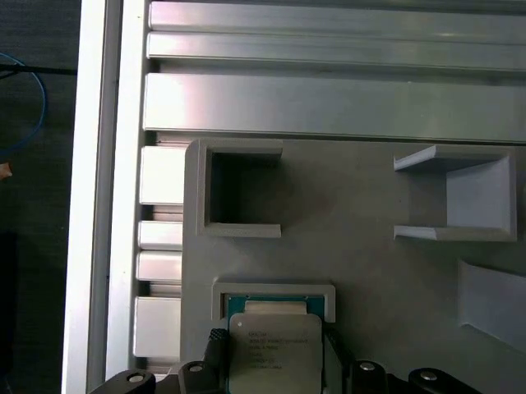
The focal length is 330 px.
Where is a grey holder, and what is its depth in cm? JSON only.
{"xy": [481, 197], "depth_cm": 14.1}
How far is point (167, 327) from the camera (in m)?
0.17
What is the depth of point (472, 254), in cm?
16.5
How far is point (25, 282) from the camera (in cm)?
101.1
